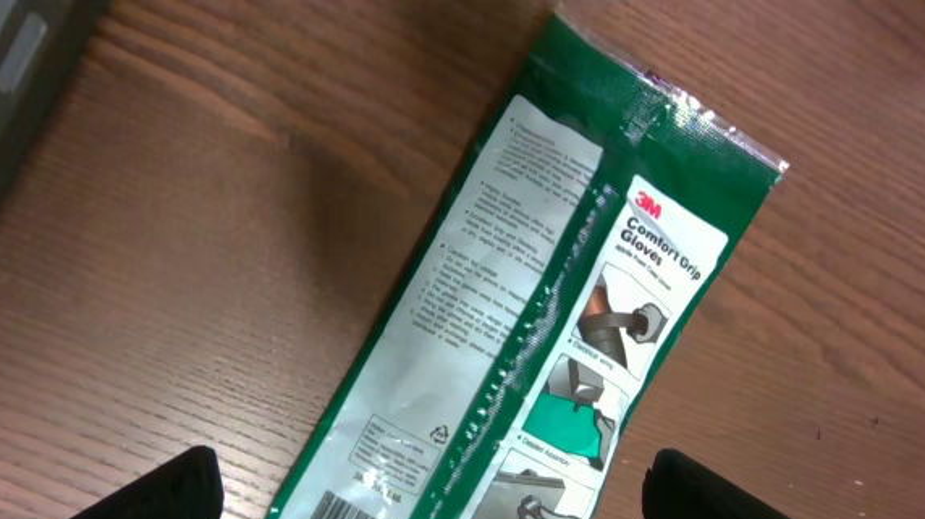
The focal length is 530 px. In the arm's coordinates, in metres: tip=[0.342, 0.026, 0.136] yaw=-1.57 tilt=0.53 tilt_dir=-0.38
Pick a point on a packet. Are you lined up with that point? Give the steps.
Packet: pixel (610, 185)
Where the gripper would land: (361, 379)
Gap right in the image ≈ 0.114 m
Gap up in the image ≈ 0.089 m
Image right, in the arm's axes = (cos(yaw), sin(yaw)) = (cos(-1.57), sin(-1.57)) = (0.001, -1.000)
Image up, in the arm's axes = (-sin(yaw), cos(yaw)) = (1.000, 0.001)
Move = gap right · image right + gap up · image up = 0.114 · (0.001, -1.000) + 0.089 · (1.000, 0.001) = (0.089, -0.114) m
Goal = tip + move = (0.342, 0.026) + (0.089, -0.114) = (0.431, -0.088) m
Distance to move = √(0.089² + (-0.114)²) = 0.145 m
Lined up (within 0.02 m)? 0.145 ≥ 0.02, so no
